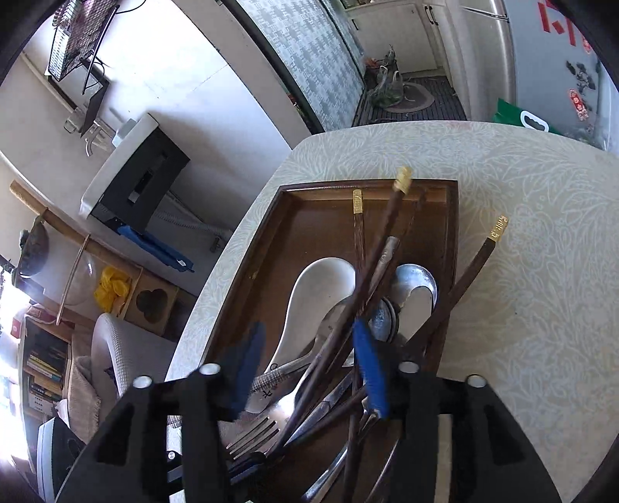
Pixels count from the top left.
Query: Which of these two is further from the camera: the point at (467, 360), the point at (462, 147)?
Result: point at (462, 147)
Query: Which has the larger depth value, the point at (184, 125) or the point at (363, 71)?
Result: point at (363, 71)
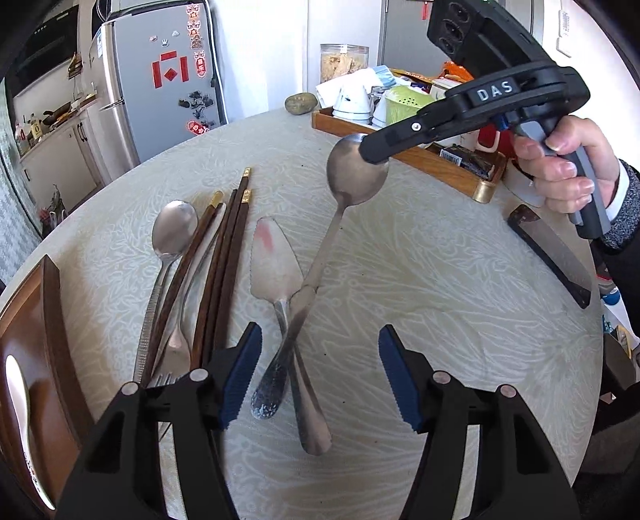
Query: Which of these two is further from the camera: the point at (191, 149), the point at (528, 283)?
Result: point at (191, 149)
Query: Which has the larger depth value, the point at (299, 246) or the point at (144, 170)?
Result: point at (144, 170)
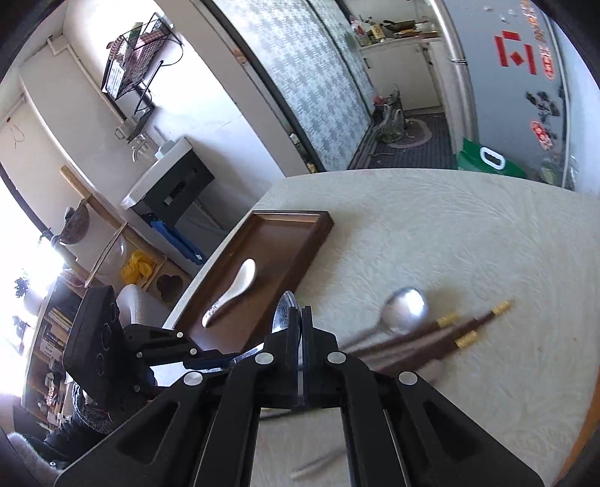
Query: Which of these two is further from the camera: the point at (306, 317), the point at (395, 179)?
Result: point at (395, 179)
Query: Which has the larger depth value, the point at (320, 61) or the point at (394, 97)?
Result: point at (394, 97)
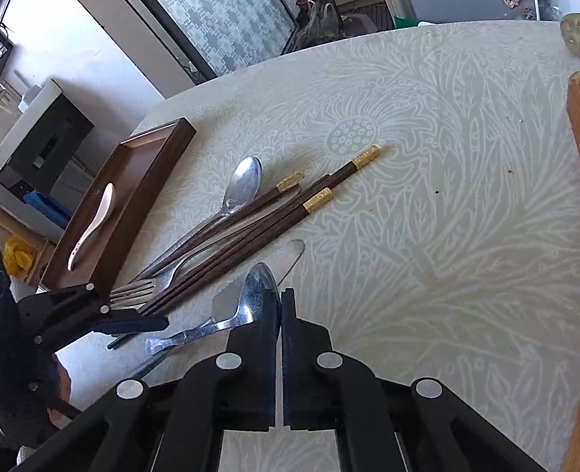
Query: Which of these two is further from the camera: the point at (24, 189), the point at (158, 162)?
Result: point at (24, 189)
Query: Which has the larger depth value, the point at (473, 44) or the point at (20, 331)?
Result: point at (473, 44)
